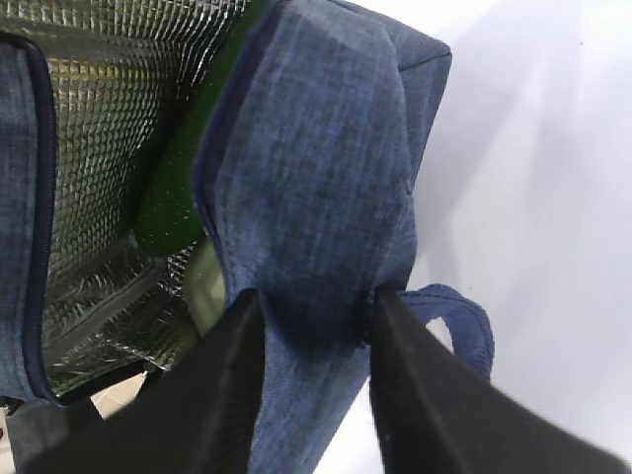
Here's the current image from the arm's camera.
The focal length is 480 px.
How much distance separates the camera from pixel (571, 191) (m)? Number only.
0.246
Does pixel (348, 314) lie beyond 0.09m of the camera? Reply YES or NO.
YES
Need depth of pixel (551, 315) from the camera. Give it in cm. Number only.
24.1
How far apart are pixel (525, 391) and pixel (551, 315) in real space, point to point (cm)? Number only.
4.0
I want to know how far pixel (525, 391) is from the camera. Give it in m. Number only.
0.242
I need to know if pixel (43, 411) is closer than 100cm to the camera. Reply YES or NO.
YES
